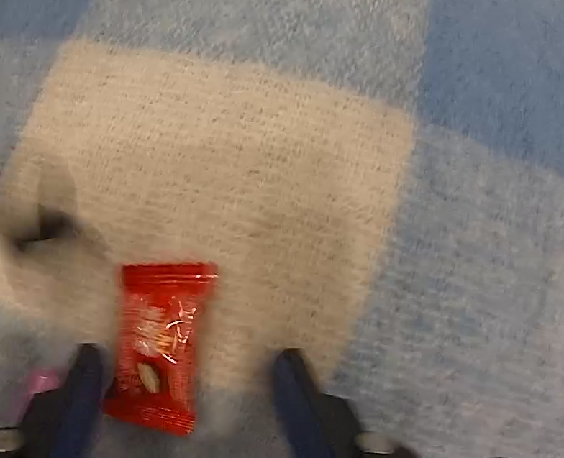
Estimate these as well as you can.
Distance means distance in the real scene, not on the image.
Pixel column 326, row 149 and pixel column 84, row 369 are 0.093 meters apart.
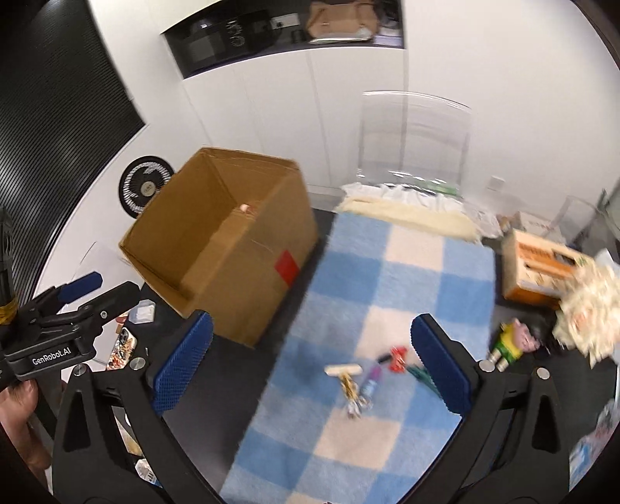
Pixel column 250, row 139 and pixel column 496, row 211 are 1.571 meters apart.
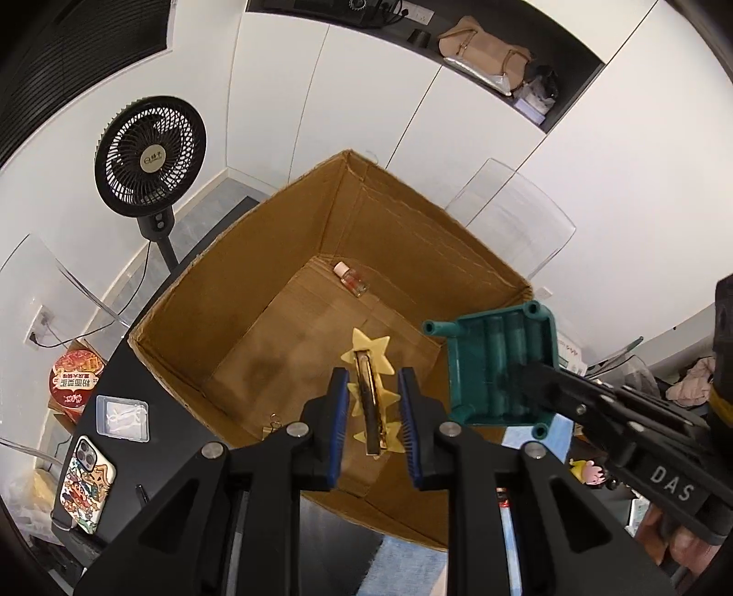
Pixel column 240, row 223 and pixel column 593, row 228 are 1.232 meters apart.
